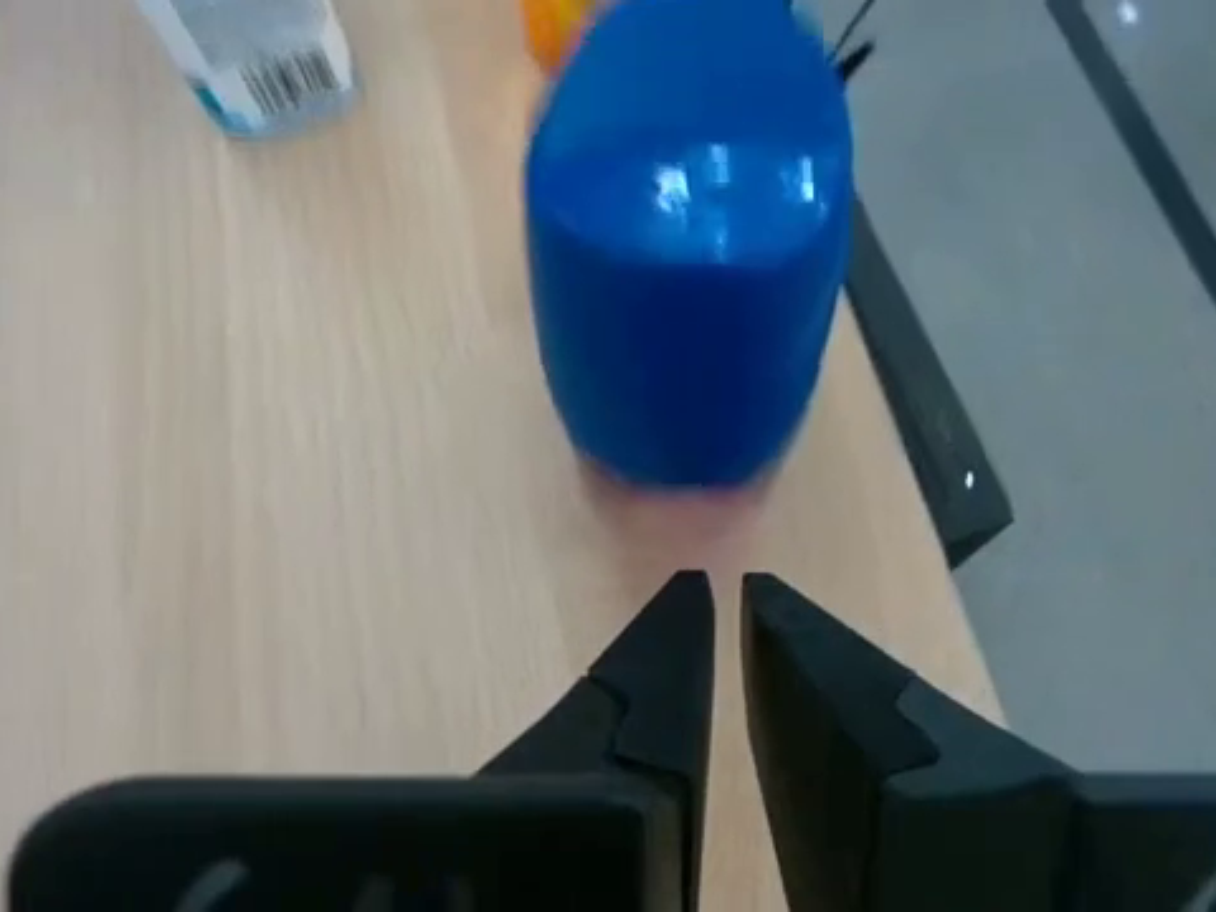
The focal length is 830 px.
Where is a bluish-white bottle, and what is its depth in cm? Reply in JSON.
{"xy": [259, 49], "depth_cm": 17.6}
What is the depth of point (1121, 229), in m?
1.336
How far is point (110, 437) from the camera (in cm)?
17.8
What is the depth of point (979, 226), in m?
1.327
